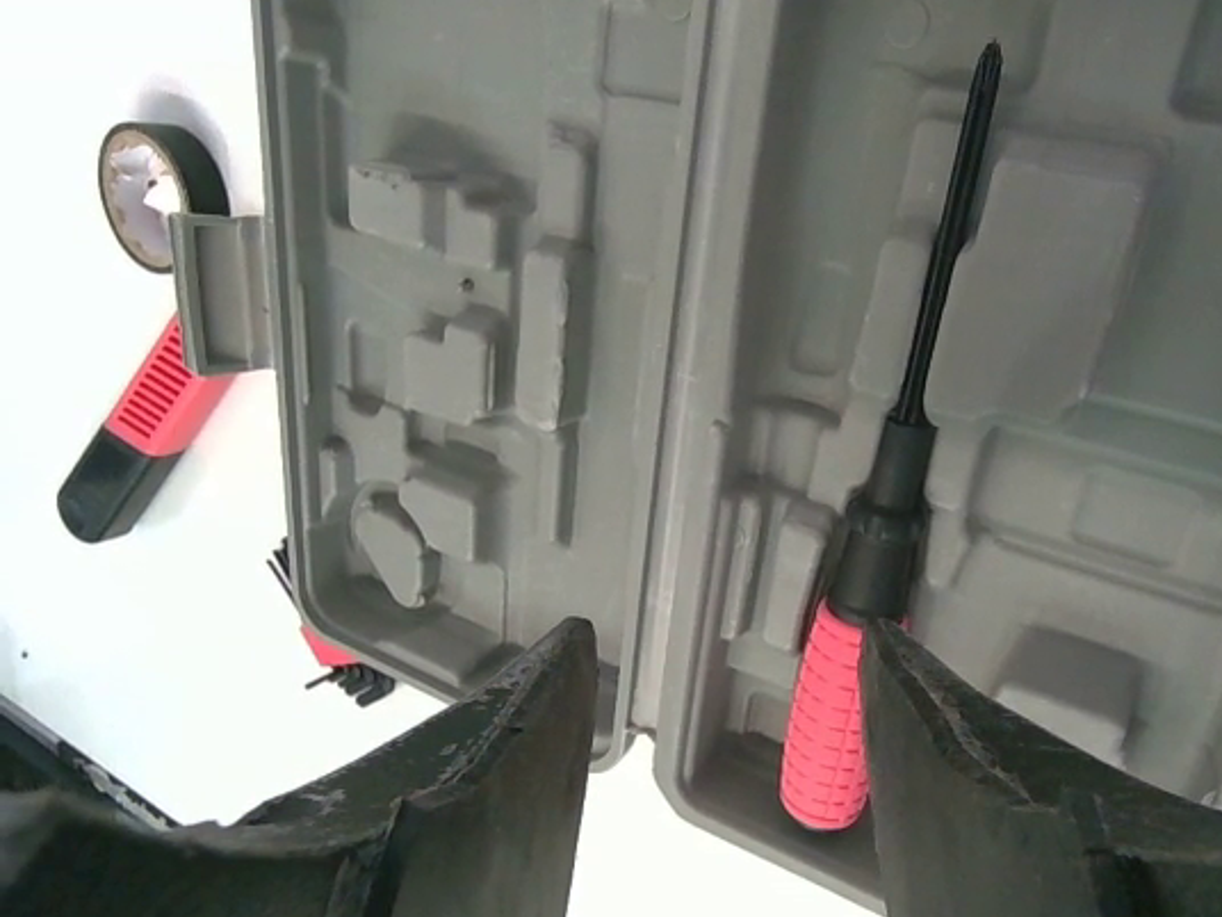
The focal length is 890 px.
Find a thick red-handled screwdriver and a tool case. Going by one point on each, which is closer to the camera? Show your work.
Thick red-handled screwdriver: pixel (883, 523), depth ≈ 17.5 cm
Tool case: pixel (575, 283), depth ≈ 20.2 cm
Comparison: 17.5 < 20.2
Closer to the camera: thick red-handled screwdriver
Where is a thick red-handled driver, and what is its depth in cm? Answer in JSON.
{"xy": [824, 765], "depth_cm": 19.5}
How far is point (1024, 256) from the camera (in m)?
0.152
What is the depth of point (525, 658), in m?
0.122
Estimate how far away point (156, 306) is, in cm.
29.4
